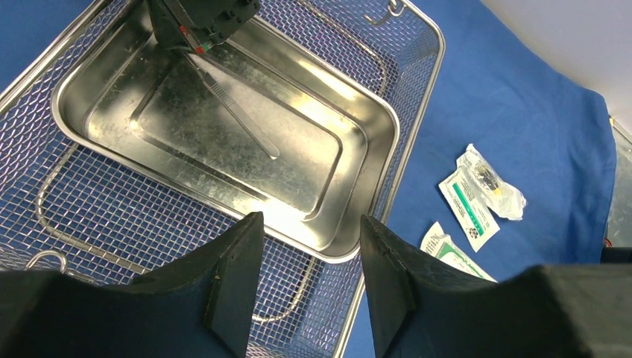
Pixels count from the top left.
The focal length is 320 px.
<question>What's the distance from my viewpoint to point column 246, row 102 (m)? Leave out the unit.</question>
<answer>0.293</answer>
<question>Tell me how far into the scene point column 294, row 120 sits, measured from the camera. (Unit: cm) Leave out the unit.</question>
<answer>30.8</answer>
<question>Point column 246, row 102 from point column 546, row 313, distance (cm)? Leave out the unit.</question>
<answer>28.7</answer>
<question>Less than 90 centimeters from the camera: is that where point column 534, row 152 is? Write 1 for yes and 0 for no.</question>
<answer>1</answer>
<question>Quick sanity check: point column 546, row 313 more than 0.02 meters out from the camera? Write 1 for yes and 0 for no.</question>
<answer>1</answer>
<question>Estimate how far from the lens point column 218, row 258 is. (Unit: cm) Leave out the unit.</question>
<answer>9.0</answer>
